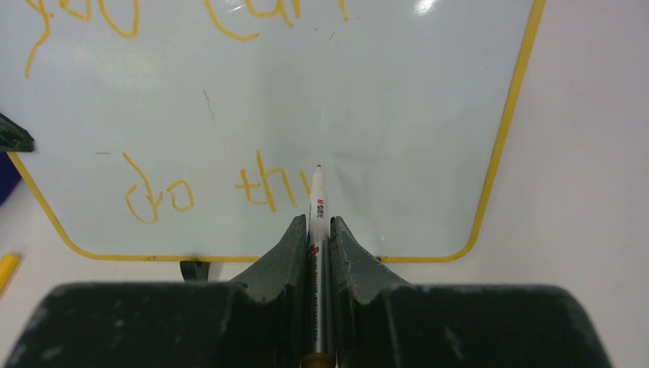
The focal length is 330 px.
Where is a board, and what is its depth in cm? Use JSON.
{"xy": [185, 101], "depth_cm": 22.1}
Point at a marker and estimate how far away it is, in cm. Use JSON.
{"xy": [318, 348], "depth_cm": 8.0}
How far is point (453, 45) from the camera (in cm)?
19.5
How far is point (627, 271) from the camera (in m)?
0.307
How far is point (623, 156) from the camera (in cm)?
35.0
